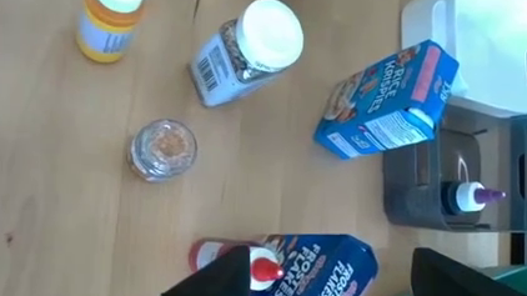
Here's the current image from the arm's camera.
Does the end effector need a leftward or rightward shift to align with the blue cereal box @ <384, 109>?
right
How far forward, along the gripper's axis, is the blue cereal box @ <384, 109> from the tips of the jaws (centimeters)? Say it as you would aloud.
twenty-four centimetres
